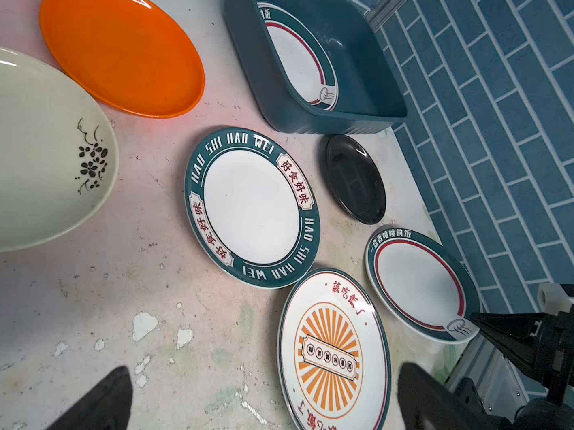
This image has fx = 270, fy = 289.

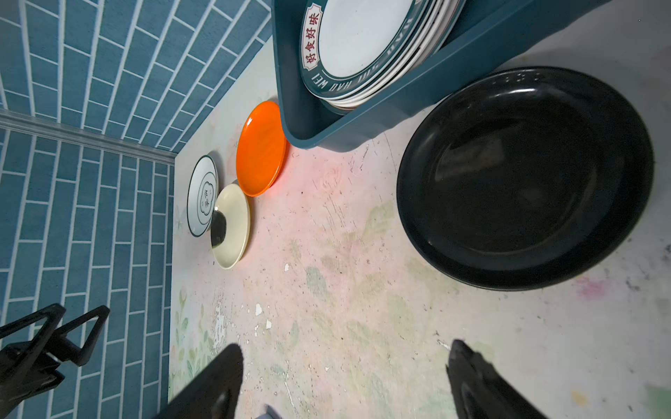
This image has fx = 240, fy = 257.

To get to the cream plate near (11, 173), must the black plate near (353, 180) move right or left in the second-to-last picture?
left
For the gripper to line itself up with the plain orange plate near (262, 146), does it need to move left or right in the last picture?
left
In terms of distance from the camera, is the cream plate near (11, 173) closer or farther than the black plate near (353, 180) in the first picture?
closer
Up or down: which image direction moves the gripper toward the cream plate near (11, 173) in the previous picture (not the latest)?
up
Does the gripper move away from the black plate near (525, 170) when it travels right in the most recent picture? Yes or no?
no
